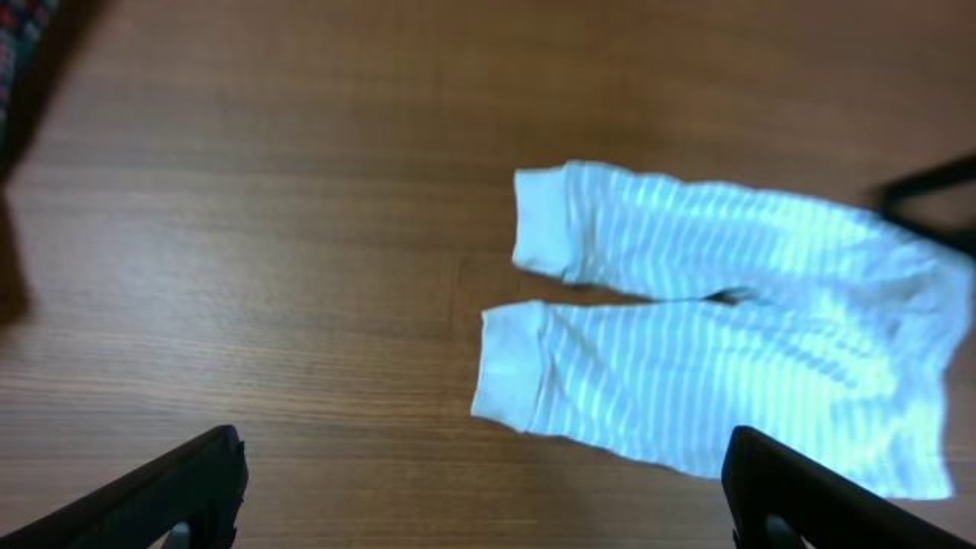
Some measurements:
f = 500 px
**Would a 54 mm gap between the fingers be too small for the ribbed hem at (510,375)? Return JSON.**
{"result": false}

**The garment at (812,363) stays where it is. Does the ribbed hem need to be moved left or right to reach it? Return JSON.**
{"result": "right"}

